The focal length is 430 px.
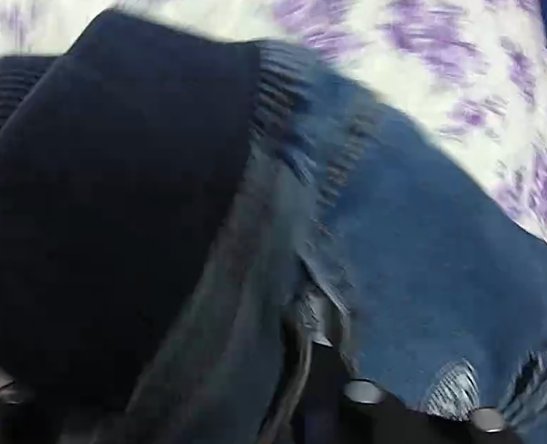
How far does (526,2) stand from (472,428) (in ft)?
1.187

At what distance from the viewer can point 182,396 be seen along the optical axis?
0.336ft

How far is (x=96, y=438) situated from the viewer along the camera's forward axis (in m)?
0.100

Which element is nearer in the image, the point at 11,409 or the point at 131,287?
the point at 11,409

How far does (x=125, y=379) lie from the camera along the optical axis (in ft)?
0.331

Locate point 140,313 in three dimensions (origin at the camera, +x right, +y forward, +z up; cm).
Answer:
(-3.2, 10.2, -2.3)

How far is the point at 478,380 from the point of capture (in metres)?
0.173

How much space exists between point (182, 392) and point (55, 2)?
0.450 feet

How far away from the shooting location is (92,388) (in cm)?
9.9

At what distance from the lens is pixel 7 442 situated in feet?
0.195

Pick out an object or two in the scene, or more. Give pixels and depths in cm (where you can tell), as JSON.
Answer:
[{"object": "dark ribbed waistband", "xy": [93, 193], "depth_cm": 10.0}, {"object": "pants", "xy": [403, 222]}]

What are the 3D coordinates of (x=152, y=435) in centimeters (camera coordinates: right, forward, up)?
(-3.0, 10.1, -5.7)

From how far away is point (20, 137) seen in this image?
0.097m

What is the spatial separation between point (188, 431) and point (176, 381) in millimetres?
14

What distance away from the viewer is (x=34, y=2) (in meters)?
0.123

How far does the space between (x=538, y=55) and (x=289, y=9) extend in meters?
0.257

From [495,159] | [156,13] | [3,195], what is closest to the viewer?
[3,195]

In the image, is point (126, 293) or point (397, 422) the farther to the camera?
point (126, 293)
